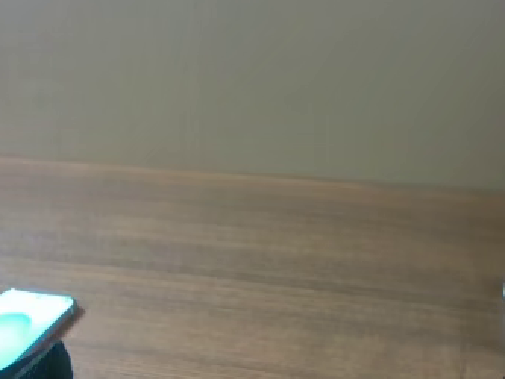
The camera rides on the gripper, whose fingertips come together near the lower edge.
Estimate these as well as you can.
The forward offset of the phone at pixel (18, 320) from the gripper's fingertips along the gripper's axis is 22 cm.
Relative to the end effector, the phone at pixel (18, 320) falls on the left.
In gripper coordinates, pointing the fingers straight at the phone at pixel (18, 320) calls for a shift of 22 cm to the left and 17 cm down.
